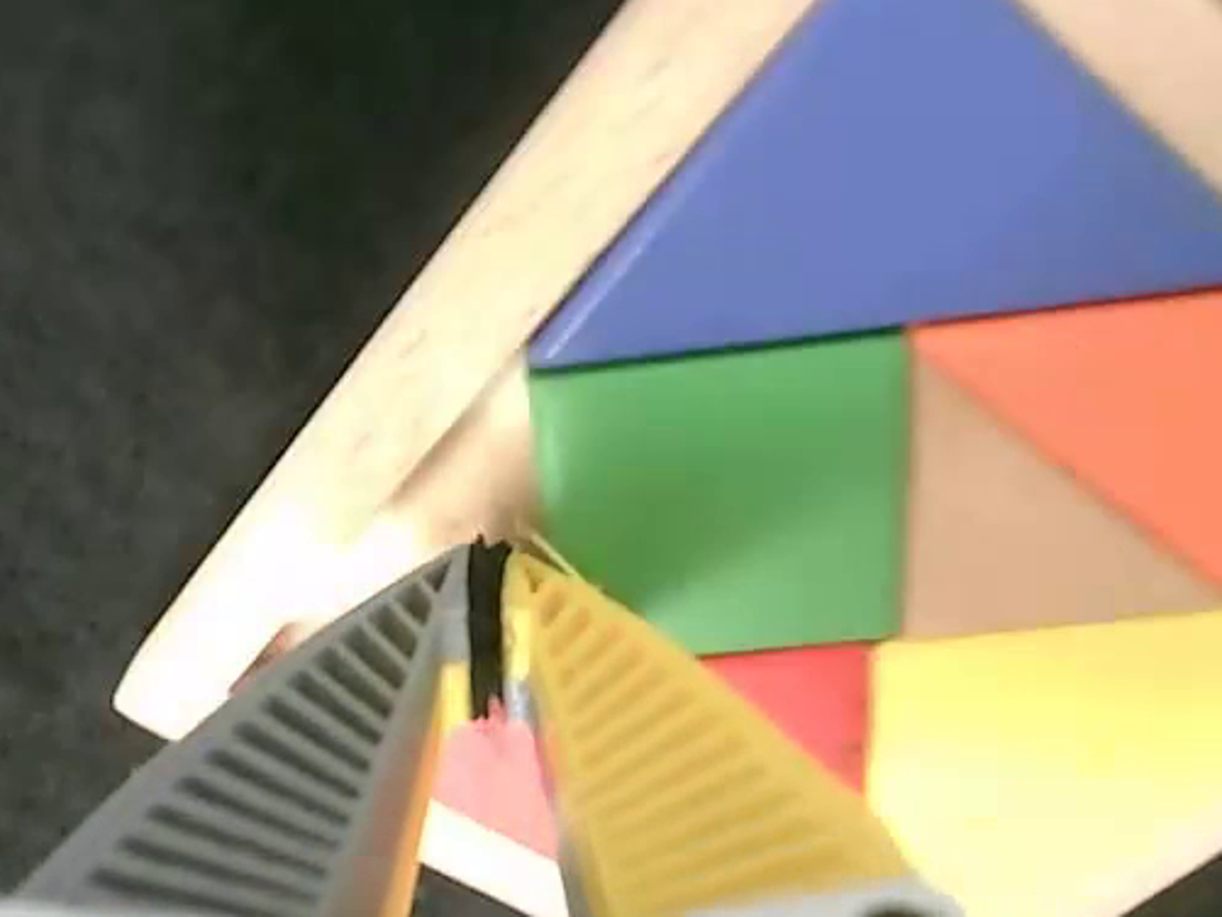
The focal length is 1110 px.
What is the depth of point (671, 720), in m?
0.10
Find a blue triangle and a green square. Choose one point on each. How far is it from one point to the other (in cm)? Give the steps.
Blue triangle: pixel (918, 164), depth ≈ 9.6 cm
Green square: pixel (723, 488), depth ≈ 11.1 cm
Offset in the image plane ≈ 3.2 cm
Depth offset = 11.1 - 9.6 = 1.5 cm
Straight-line distance = √(offset in the image plane² + depth offset²) = √(3.2² + 1.5²) = 3.5 cm
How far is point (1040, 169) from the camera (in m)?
0.10
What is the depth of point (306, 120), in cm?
9.9
